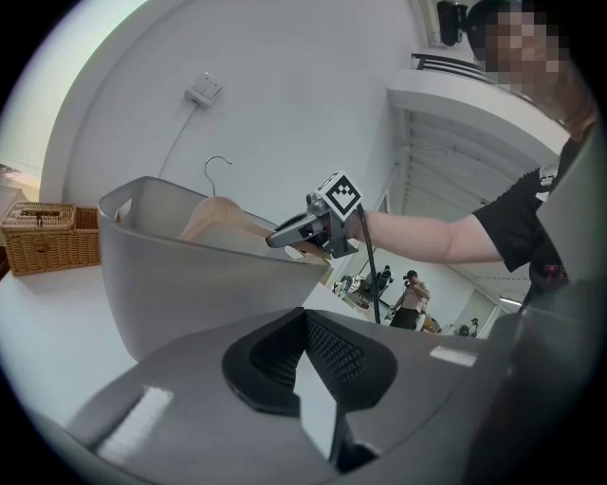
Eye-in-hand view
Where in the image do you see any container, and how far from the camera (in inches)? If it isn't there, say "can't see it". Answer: (x=189, y=275), 4.6 in
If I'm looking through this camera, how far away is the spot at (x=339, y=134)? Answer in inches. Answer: 27.1 in
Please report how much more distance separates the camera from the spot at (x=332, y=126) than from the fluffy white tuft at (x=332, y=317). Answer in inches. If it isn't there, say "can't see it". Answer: can't see it
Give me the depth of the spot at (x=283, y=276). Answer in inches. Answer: 7.7 in
